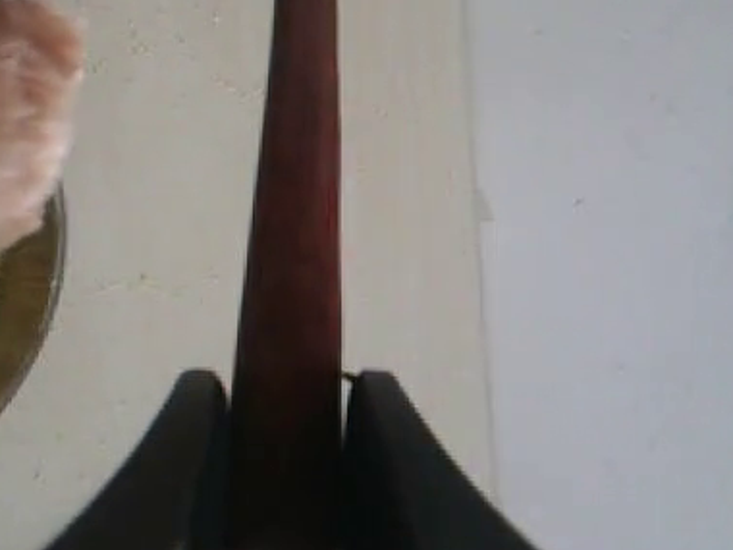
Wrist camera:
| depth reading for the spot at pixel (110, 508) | 85 mm. |
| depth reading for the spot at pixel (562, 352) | 601 mm. |
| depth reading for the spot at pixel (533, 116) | 549 mm. |
